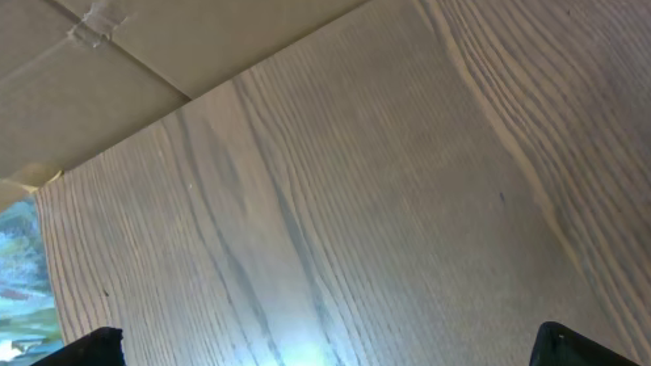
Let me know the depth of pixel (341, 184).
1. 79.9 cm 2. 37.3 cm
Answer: 2.
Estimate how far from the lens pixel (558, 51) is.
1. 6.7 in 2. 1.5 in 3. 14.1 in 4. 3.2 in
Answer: 3.
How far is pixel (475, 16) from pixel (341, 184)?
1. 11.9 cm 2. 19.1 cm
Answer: 2.
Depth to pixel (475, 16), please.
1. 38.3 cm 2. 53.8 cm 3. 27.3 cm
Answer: 1.
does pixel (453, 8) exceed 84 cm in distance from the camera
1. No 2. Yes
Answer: 1.
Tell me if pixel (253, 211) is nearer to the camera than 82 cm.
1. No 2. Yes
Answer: 2.
